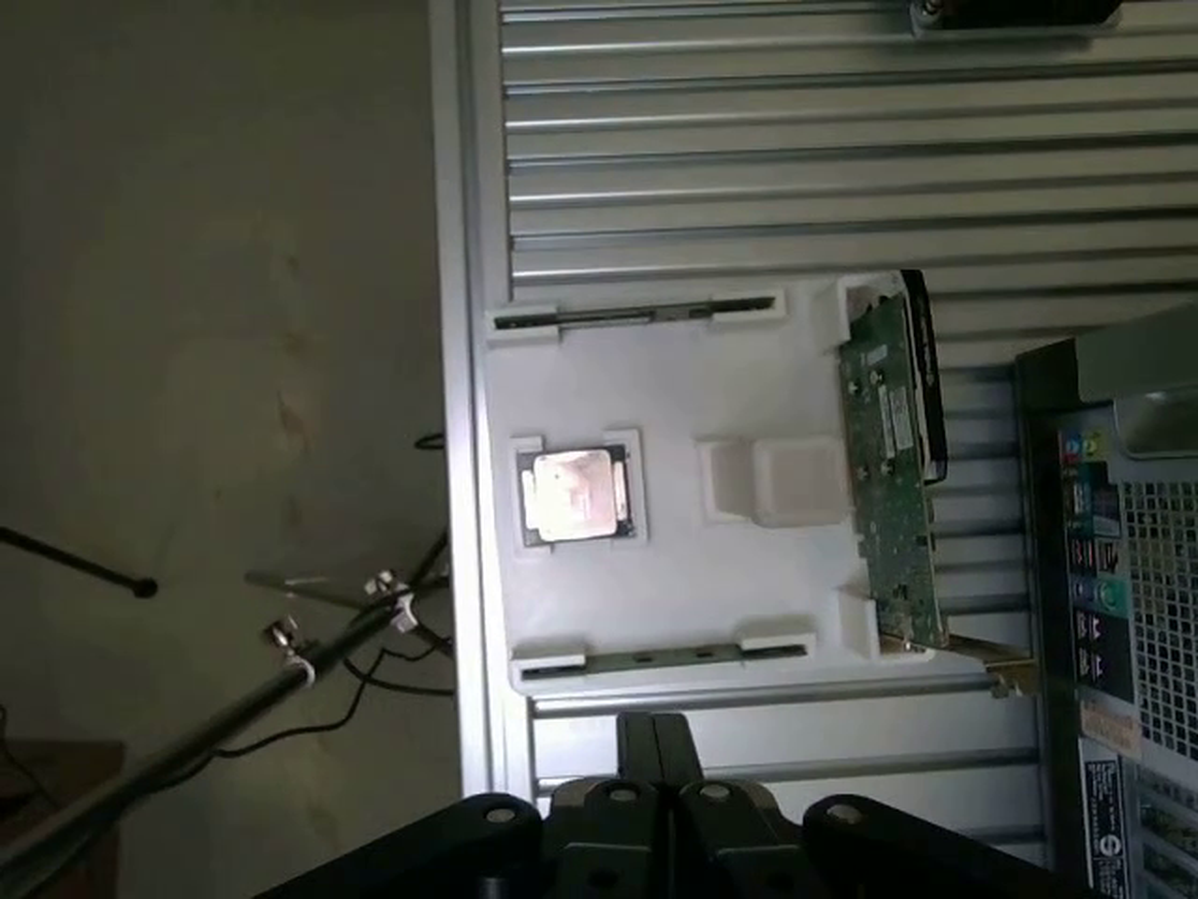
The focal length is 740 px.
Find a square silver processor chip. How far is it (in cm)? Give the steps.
Pixel: (571, 491)
Endpoints: (521, 500), (627, 491)
Size in pixels = sqrt((627 - 521)^2 + (500 - 491)^2) = 106 px
Physical size: about 5.1 cm
Depth = focal length * physical size / size in pixels = 740 * 5.1 / 106 = 35.6 cm
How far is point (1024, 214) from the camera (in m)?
0.384
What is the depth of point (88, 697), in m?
1.218
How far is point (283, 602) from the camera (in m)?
1.220
